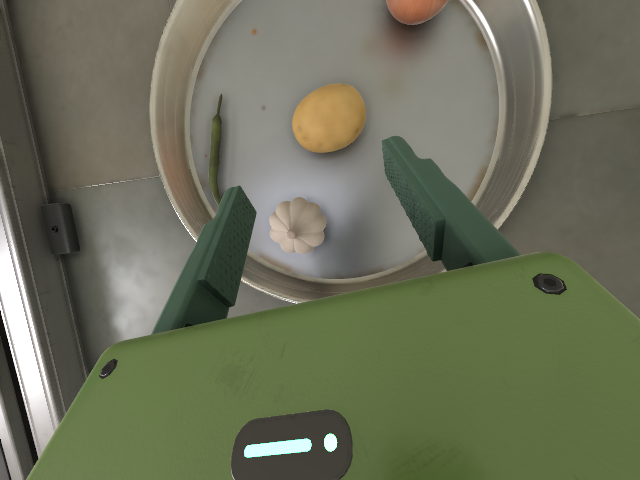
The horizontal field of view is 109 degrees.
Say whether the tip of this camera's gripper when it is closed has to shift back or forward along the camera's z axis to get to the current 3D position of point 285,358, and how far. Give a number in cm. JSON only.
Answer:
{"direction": "back", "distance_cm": 9.7}

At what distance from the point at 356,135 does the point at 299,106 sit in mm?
54

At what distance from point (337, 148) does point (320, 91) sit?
4.6cm

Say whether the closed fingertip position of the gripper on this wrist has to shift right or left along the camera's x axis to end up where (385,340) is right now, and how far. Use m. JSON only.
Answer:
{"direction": "right", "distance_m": 0.016}

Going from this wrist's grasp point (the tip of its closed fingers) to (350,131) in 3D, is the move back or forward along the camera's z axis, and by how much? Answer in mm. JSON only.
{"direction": "forward", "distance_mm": 50}

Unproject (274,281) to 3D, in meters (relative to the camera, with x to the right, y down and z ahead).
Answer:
(-0.047, 0.043, 0.236)

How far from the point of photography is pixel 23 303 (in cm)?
25.7

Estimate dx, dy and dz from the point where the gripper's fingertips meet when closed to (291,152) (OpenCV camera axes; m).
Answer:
(-0.025, -0.051, 0.093)

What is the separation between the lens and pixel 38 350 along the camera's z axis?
10.29 inches

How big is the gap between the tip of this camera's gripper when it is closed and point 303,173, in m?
0.099

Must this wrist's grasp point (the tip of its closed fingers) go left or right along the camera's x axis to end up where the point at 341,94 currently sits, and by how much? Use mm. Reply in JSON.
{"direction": "right", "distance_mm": 21}

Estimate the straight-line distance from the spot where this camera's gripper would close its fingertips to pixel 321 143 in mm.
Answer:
70

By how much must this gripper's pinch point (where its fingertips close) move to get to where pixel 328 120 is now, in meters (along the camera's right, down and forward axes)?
(0.011, -0.057, 0.043)

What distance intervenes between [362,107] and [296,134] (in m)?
0.059

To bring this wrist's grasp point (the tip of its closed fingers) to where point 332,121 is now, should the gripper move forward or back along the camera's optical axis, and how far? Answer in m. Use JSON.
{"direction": "forward", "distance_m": 0.043}

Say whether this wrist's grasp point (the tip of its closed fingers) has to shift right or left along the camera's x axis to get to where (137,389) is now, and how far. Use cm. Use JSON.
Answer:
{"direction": "left", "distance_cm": 3.4}

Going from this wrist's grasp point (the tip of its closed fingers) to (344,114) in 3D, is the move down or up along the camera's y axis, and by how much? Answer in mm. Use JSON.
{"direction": "up", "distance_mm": 61}

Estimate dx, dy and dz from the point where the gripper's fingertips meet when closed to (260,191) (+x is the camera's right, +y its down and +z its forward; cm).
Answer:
(-5.9, -1.3, 10.2)

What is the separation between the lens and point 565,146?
0.206 metres

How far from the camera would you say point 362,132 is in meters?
0.223
